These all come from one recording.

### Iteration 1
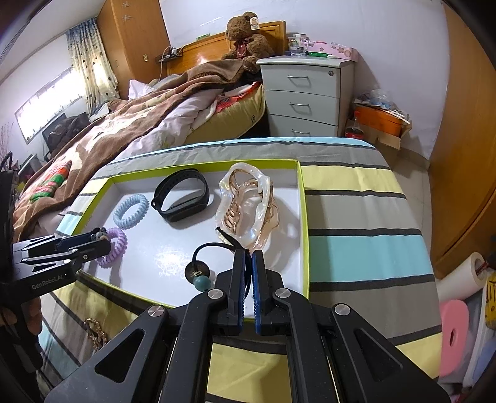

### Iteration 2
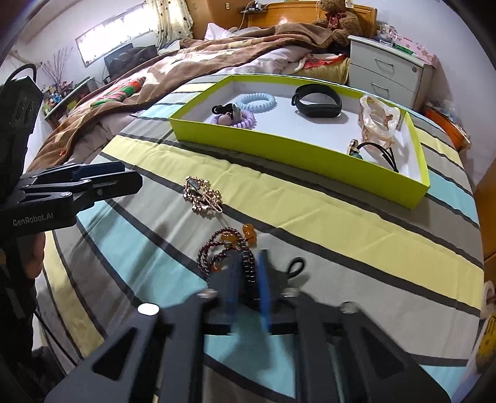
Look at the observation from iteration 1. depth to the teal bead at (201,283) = 0.133 metres

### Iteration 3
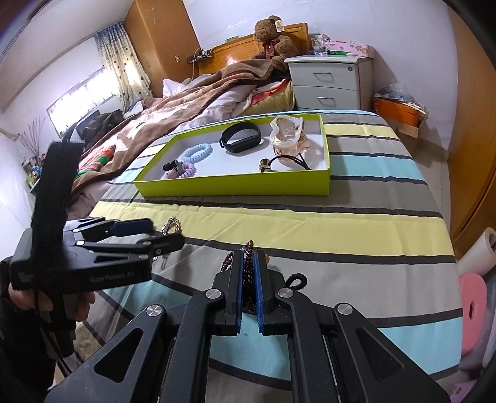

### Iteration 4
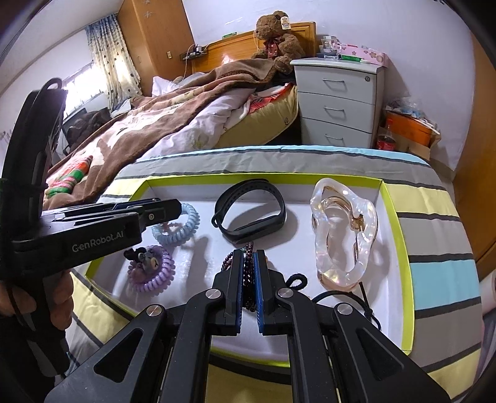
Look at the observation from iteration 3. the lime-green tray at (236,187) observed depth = 0.211 metres
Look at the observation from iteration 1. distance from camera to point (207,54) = 1.247 metres
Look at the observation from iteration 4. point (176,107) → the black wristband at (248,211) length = 0.955 metres
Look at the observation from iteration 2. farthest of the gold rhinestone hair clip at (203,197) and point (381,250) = The gold rhinestone hair clip at (203,197)
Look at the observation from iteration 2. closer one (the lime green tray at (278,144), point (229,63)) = The lime green tray at (278,144)
